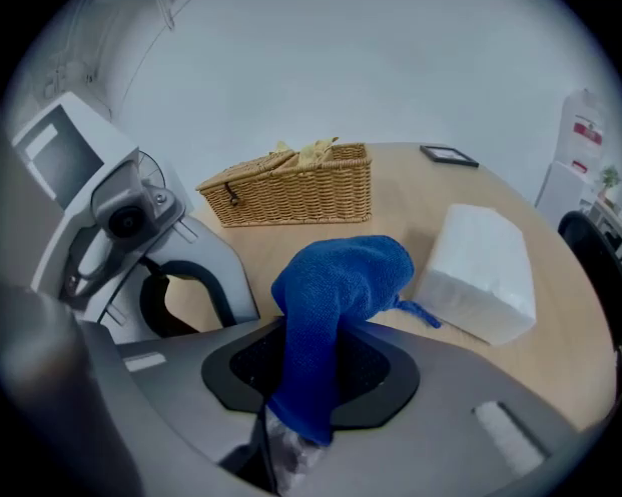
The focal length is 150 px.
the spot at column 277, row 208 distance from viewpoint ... 23.5 cm
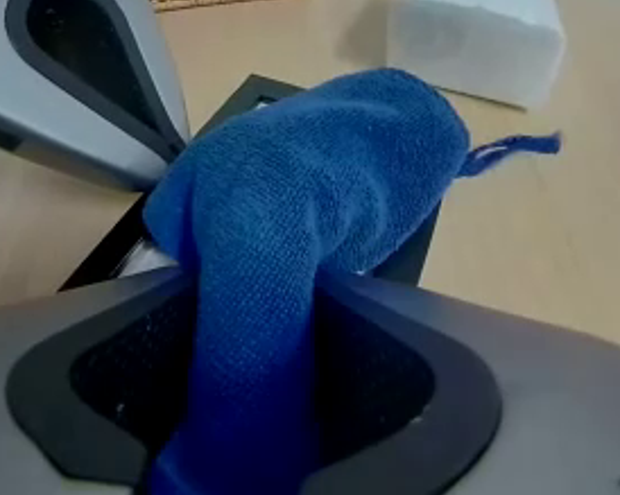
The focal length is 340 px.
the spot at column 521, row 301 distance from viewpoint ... 13.2 cm
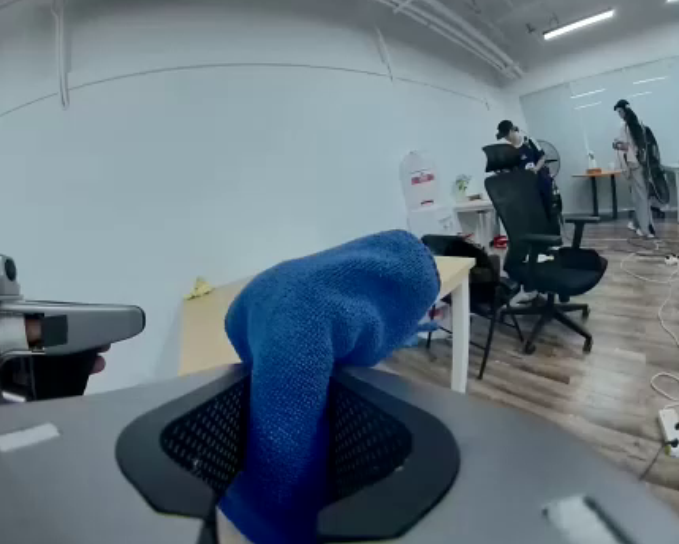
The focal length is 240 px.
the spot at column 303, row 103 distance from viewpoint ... 147.3 cm
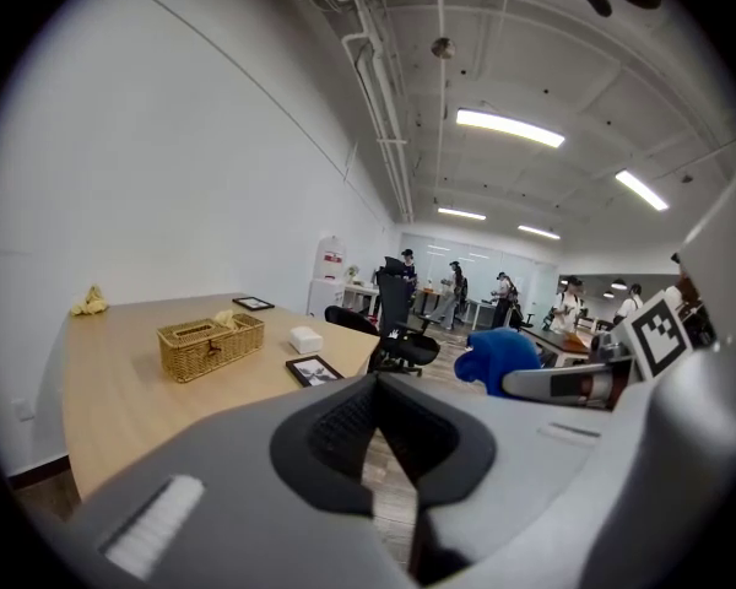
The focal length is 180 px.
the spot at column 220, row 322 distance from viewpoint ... 47.0 cm
